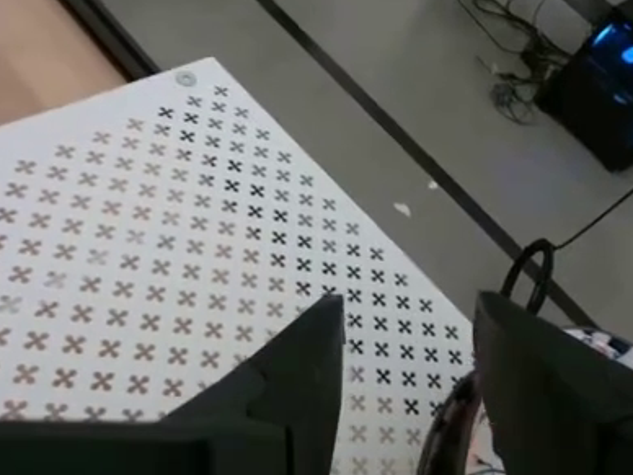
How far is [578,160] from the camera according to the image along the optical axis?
2.05 metres

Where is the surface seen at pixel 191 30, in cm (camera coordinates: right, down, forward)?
(-40.7, -68.0, 173.9)

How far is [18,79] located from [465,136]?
1.71 metres

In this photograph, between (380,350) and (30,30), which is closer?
(380,350)

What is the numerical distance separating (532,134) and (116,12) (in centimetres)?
156.1

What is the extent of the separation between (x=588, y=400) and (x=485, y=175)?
1.86m

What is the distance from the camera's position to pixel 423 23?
2219 mm

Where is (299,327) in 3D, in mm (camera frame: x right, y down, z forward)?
(-3, 15, 88)

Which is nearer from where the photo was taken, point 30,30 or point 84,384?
point 84,384

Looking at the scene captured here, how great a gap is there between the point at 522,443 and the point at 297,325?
0.04 m

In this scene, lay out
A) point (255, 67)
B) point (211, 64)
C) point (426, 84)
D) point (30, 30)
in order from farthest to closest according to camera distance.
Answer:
point (426, 84), point (255, 67), point (30, 30), point (211, 64)

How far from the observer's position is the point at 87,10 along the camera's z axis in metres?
0.44

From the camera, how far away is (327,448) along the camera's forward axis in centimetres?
8.4

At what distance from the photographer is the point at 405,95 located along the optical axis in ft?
6.27

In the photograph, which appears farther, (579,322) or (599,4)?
(599,4)

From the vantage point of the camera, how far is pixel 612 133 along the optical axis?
6.554 feet

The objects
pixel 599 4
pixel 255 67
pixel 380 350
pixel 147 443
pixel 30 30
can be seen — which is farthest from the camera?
pixel 599 4

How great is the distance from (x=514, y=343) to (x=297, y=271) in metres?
0.15

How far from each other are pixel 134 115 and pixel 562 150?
2.12m

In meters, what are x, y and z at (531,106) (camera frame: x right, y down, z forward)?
(0.900, -0.547, 2.133)

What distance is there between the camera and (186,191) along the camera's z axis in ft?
0.74

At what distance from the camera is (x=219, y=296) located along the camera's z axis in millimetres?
207

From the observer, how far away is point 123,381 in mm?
180
